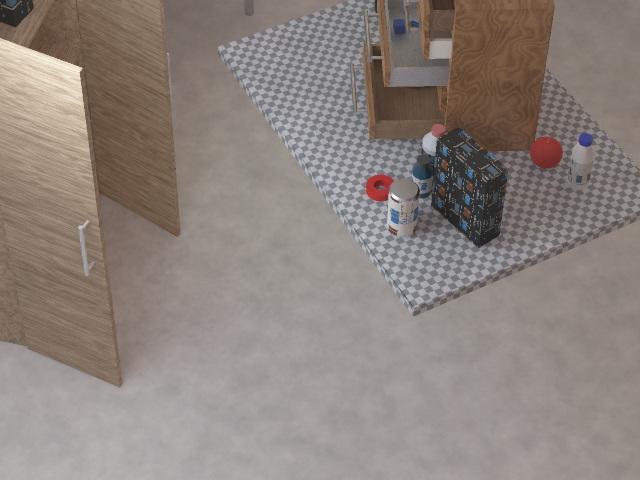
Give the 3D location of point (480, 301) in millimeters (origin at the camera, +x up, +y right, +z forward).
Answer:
(-162, 423, 4516)

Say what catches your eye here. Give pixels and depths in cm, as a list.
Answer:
- bottle (581, 163): 378.5 cm

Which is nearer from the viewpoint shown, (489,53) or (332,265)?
(489,53)

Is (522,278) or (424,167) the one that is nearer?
(424,167)

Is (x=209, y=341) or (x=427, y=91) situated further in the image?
(x=209, y=341)

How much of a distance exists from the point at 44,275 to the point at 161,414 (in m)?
0.465

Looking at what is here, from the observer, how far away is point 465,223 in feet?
12.217

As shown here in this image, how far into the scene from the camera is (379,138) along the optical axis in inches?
154.39

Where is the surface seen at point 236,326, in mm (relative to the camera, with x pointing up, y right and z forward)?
(-225, -217, 4451)

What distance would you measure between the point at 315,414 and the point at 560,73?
1.445 meters

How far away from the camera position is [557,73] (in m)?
5.102

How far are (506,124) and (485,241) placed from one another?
30.2 cm

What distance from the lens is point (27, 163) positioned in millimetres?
3816

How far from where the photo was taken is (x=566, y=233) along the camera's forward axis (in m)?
3.761

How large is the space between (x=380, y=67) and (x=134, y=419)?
106.2 cm

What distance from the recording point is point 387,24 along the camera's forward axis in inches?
152.05

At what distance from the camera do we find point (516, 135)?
153.16 inches

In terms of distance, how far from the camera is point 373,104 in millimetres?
3909
